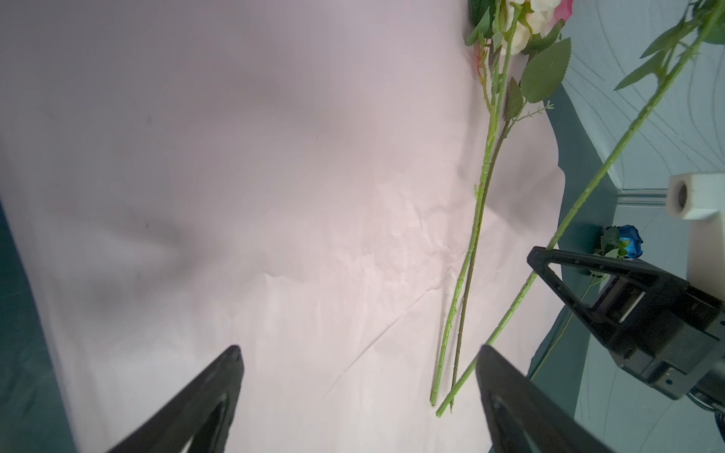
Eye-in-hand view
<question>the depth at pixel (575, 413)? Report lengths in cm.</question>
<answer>58.0 cm</answer>
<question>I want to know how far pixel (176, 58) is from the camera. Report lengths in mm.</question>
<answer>136 mm</answer>
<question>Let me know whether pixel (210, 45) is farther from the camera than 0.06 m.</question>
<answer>yes</answer>
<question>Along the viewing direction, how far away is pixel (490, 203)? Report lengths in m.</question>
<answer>0.310 m</answer>
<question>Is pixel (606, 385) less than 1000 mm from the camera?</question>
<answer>yes</answer>
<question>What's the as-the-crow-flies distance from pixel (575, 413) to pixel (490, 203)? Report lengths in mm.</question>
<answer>612 mm</answer>
